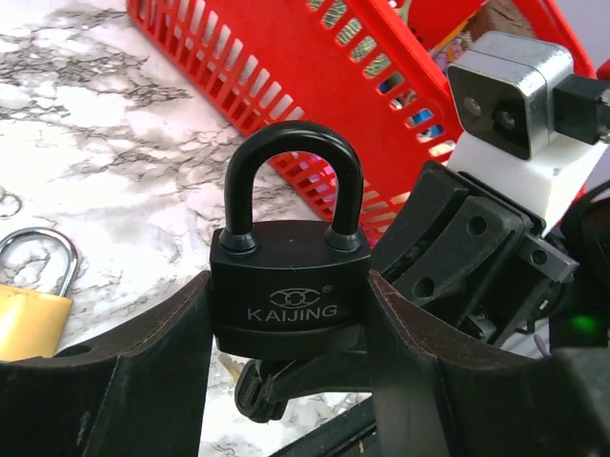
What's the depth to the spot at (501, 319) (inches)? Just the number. 6.6
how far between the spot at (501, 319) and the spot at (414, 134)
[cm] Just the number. 17.1
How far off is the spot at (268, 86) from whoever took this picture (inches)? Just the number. 13.4
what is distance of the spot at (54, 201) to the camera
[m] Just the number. 0.308
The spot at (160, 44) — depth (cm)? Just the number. 38.4
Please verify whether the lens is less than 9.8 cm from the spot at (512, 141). nope
